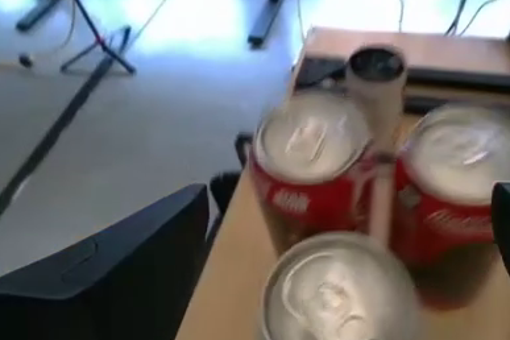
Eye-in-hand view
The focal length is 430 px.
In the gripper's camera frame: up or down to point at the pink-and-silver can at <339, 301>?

Down.

